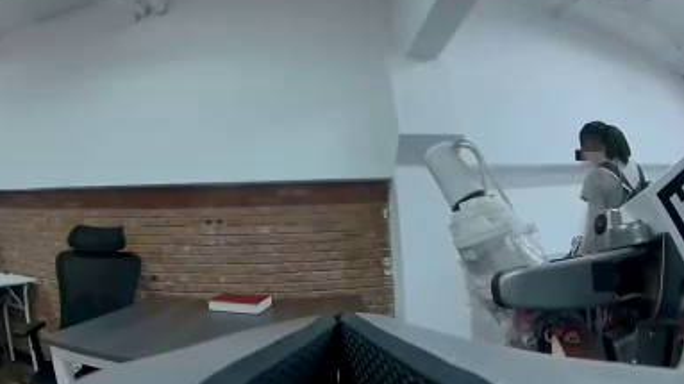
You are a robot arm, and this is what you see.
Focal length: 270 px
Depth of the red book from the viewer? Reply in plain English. Depth: 1193 mm.
